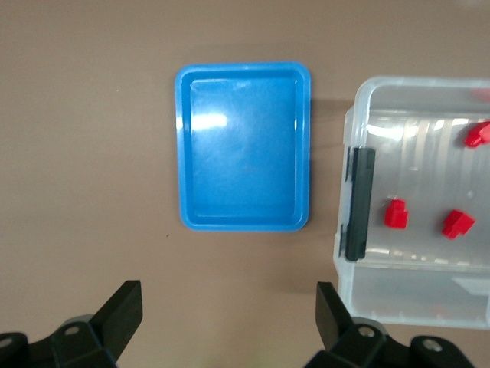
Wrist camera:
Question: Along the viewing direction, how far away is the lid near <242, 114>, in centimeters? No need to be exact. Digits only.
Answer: 61

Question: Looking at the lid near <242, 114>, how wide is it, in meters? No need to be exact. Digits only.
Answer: 0.26

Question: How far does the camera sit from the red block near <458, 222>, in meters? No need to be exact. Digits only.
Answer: 0.59

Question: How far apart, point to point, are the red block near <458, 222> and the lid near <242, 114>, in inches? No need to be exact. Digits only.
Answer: 19

